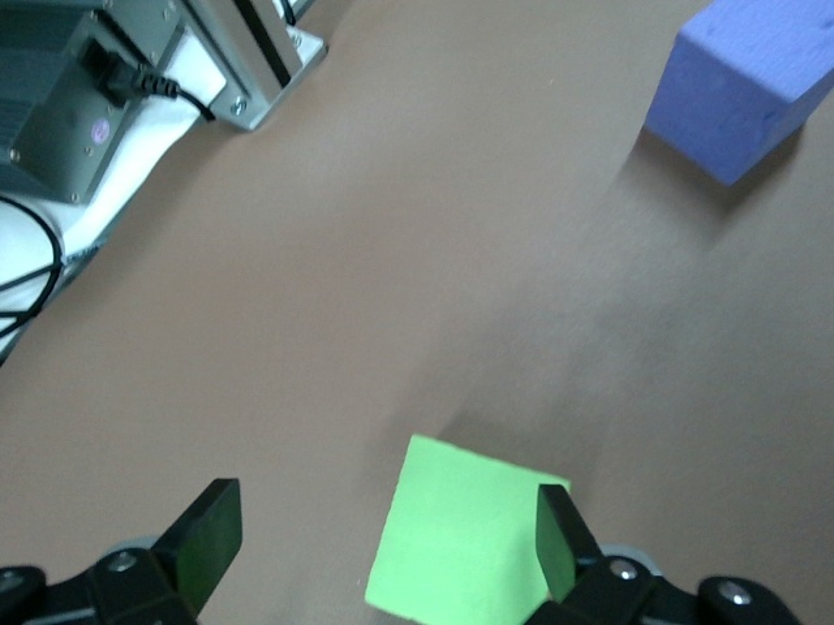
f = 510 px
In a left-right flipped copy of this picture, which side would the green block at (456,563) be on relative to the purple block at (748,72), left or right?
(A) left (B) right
B
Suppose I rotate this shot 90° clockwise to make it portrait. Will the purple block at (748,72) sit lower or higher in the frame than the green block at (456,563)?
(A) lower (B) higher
A
